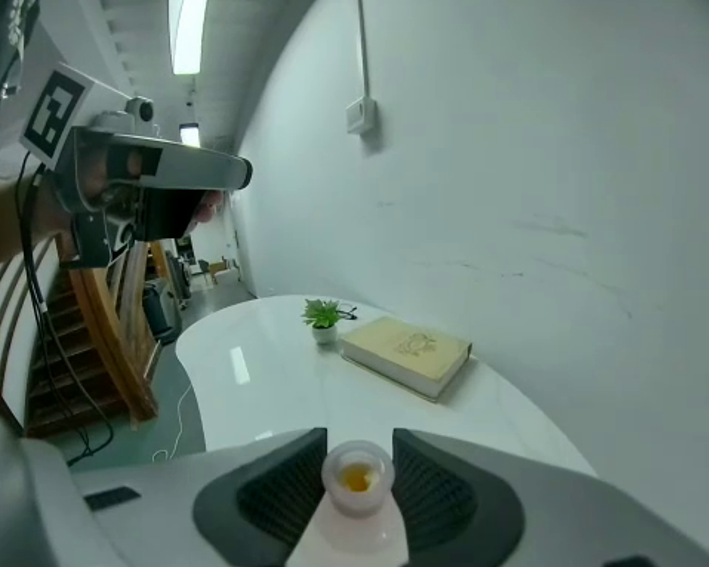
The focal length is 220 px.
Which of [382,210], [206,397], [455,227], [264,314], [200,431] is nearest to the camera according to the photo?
[206,397]

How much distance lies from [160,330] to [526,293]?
11.099ft

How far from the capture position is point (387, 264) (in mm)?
710

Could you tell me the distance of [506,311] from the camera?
1.328 feet

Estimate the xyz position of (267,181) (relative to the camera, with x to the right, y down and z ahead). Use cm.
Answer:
(-74.3, -89.3, 181.4)

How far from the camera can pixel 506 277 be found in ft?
1.31

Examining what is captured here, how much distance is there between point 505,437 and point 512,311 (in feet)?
0.81

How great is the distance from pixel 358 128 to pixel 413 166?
240mm

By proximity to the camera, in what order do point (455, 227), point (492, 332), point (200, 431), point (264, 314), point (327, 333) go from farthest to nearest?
point (200, 431) > point (264, 314) > point (327, 333) > point (455, 227) > point (492, 332)

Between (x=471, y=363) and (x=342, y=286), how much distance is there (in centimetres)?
65.6

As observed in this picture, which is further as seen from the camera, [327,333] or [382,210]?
[382,210]

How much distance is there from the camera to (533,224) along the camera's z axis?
34.2 cm

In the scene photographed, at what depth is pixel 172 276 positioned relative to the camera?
11.657 ft

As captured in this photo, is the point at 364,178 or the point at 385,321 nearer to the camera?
the point at 385,321

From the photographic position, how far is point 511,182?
0.36 metres

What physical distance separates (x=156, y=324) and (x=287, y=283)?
2019 millimetres

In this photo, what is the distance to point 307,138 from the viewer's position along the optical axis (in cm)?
103.6

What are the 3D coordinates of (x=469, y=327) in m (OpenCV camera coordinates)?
(0.273, 0.099, 0.484)

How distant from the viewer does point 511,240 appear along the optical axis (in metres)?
0.38

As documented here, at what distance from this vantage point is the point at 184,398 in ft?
4.56

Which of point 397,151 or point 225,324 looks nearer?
point 397,151

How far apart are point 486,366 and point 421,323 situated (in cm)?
23.3

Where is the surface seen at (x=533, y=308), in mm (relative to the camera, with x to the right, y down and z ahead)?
(342, 38, 357)
